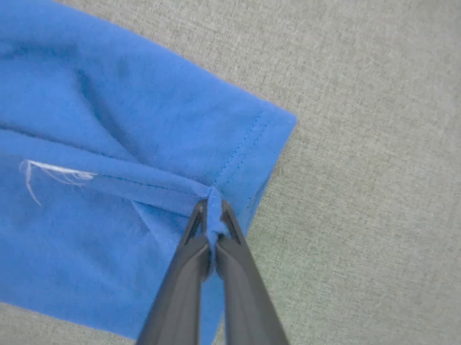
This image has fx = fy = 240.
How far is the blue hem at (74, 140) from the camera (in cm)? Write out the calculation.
Actual span ≈ 14.2 cm
Endpoints: (25, 309), (109, 22)
Span in pixels = √((109 - 25)² + (309 - 22)²) = 299 px
Distance = focal length × actual span / span in pixels = 240 × 14.2 / 299 = 11.4 cm
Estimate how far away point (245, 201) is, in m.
0.12
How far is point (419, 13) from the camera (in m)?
0.14
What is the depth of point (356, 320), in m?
0.14
